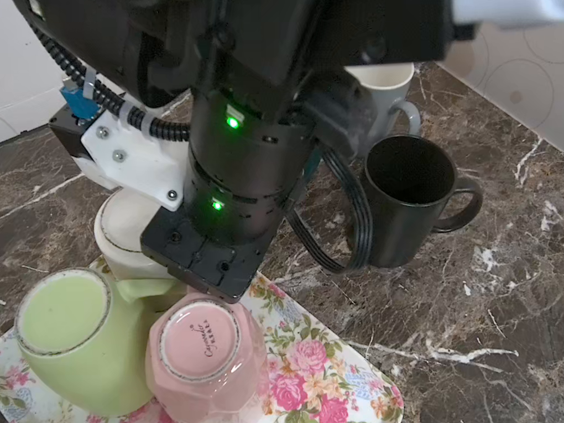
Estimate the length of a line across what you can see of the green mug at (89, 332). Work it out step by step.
Real size ≈ 8.6 cm
Edges: (72, 403), (103, 275)
Apparent size = √((103 - 72)² + (403 - 275)²) = 132 px
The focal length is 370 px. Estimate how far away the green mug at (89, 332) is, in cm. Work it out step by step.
Distance = focal length × real size / apparent size = 370 × 8.6 / 132 = 24.1 cm
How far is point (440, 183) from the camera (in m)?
0.34
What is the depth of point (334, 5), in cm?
8.5
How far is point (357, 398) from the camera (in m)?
0.31
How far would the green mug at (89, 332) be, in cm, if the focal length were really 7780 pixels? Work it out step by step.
Distance = focal length × real size / apparent size = 7780 × 8.6 / 132 = 506.9 cm
